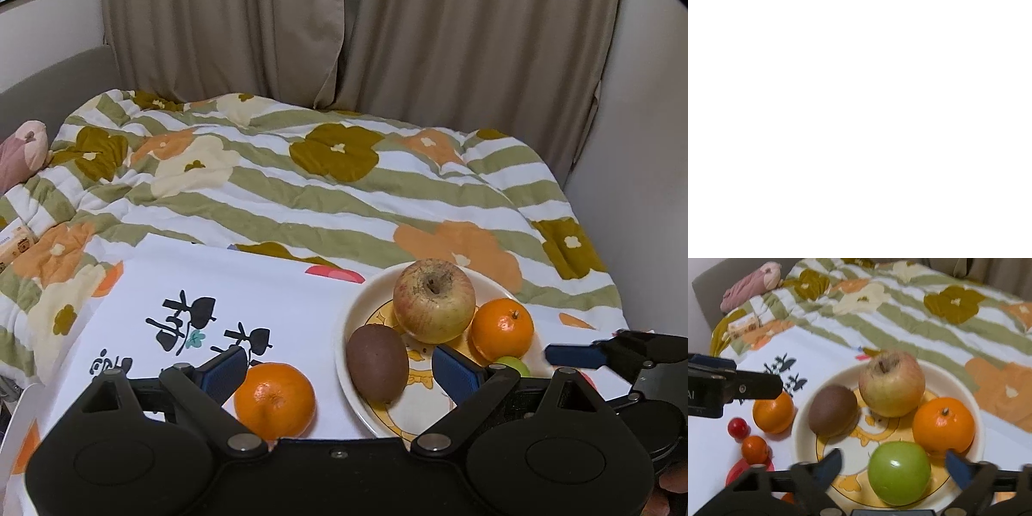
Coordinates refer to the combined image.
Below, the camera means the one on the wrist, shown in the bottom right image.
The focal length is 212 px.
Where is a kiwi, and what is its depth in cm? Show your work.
Location: (832, 410)
Edges: (820, 435), (845, 387)
Size in the image = √((845 − 820)² + (435 − 387)²) = 54 px
Real size ≈ 6.1 cm
Distance from the camera = focal length × real size / size in the image = 212 × 6.1 / 54 = 23.9 cm
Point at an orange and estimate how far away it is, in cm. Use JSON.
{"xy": [943, 423], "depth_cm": 18.5}
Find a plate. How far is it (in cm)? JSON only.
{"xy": [883, 431], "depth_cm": 23.7}
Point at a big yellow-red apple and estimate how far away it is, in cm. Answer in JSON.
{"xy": [892, 383], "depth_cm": 20.3}
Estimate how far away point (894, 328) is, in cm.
71.9
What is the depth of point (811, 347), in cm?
36.8
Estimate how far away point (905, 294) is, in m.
0.841
